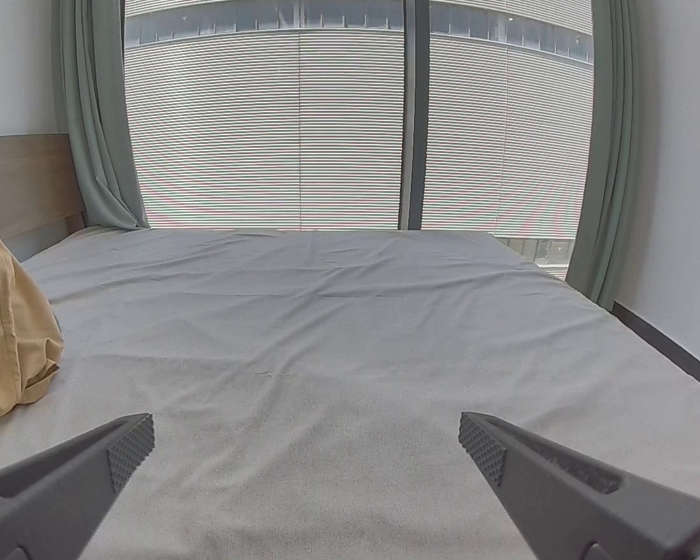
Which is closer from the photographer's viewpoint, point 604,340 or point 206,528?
point 206,528

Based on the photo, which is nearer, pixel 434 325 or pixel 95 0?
pixel 434 325

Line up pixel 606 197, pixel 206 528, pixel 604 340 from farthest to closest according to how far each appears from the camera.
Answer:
1. pixel 606 197
2. pixel 604 340
3. pixel 206 528

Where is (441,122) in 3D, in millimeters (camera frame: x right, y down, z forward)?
(418, -685, 1356)

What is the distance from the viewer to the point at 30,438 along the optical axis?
316 millimetres

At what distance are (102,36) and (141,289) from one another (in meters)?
1.211

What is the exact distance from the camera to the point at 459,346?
2.085ft

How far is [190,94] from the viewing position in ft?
4.090

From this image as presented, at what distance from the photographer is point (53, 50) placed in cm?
94.0

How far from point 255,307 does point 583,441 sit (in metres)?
0.672

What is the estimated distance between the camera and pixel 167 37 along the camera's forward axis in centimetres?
112.9

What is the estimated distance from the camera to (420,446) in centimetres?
41.0

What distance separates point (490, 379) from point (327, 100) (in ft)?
4.336

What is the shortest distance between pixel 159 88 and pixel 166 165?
367mm

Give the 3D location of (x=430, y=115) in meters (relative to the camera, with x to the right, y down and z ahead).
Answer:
(0.371, -0.711, 1.342)

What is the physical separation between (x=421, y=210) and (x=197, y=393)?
1.253m

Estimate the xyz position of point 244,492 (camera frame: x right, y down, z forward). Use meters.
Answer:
(-0.113, 0.246, 0.332)

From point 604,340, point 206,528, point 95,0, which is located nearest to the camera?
point 206,528

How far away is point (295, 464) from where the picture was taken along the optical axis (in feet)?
1.235

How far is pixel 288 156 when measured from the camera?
56.40 inches

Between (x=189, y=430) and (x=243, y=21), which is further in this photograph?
(x=243, y=21)

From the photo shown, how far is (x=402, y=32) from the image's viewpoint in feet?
4.233

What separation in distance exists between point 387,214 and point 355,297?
88.6 cm
